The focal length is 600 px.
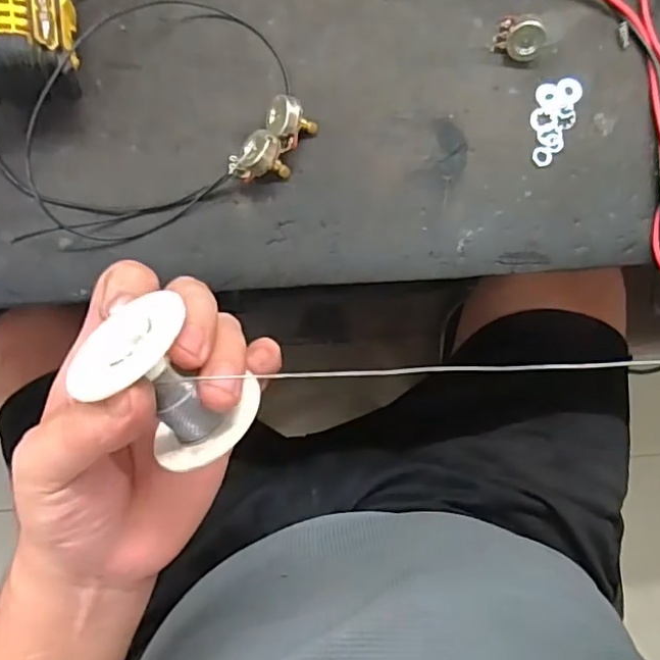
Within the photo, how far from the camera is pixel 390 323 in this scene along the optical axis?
3.469ft

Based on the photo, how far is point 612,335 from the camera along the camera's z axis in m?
0.537

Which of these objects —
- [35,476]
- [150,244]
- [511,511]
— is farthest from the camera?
[511,511]

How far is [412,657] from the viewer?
301 mm

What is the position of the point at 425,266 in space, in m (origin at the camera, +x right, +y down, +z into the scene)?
(0.057, -0.037, 0.347)

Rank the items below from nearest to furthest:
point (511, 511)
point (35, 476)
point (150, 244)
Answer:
1. point (35, 476)
2. point (150, 244)
3. point (511, 511)

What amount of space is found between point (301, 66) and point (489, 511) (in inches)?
14.13

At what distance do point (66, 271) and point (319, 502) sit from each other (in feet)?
0.857

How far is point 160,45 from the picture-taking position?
0.355 m

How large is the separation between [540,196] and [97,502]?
29.0cm

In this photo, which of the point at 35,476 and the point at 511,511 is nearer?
the point at 35,476

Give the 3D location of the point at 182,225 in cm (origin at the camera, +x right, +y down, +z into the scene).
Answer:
(-8.3, -5.9, 34.5)

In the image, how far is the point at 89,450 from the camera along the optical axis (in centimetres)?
23.0

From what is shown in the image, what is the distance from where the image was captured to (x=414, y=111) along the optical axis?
356mm

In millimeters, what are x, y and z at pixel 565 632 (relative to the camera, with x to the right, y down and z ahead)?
(138, 177, 339)

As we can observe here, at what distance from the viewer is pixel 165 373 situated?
23.7 cm

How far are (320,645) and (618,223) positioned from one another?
0.295m

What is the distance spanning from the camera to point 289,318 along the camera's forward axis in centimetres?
107.2

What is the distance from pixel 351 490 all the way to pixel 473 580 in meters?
0.148

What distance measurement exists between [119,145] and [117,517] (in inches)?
8.04

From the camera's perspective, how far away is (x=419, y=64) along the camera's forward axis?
0.358m

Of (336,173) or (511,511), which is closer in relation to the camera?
(336,173)
